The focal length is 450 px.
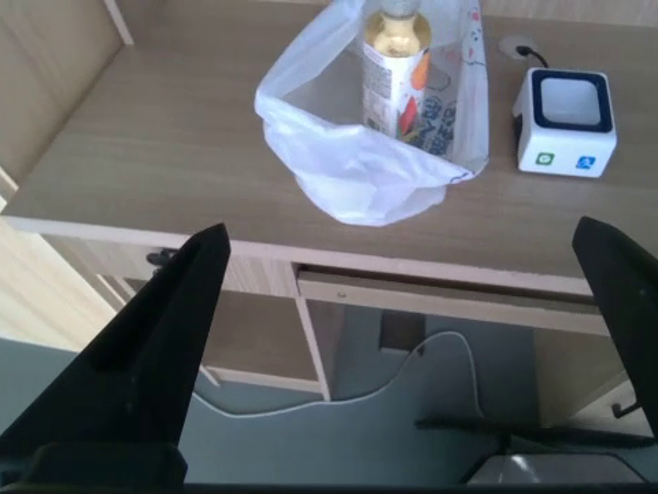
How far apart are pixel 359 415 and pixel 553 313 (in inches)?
25.28

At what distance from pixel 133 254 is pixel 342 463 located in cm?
69.3

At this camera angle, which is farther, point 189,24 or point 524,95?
point 189,24

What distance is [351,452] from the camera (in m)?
1.01

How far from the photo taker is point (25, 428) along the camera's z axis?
0.239 feet

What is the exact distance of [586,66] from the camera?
630 mm

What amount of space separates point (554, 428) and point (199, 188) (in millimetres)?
924

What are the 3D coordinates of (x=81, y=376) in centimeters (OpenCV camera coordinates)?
(-4.3, 2.3, 8.1)

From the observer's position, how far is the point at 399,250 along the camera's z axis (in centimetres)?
46.6

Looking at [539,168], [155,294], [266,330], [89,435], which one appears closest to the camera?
[89,435]

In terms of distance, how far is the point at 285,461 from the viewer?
1011 millimetres

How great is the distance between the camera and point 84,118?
60.5 cm

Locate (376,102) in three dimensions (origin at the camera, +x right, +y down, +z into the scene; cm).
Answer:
(5.2, -16.0, 50.8)

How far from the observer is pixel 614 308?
0.347 feet

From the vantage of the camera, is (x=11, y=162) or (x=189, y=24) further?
(x=189, y=24)

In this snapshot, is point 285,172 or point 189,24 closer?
point 285,172

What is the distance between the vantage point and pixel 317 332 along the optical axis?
78.0cm

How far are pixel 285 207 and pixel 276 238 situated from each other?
0.138 ft

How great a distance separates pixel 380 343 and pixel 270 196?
73.0 centimetres

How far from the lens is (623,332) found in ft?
0.34

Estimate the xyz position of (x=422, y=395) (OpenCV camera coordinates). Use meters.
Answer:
(0.223, 0.357, 1.071)

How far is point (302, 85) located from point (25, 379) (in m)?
1.15

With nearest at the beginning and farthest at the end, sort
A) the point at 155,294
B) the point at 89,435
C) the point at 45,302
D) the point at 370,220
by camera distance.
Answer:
the point at 89,435 → the point at 155,294 → the point at 370,220 → the point at 45,302
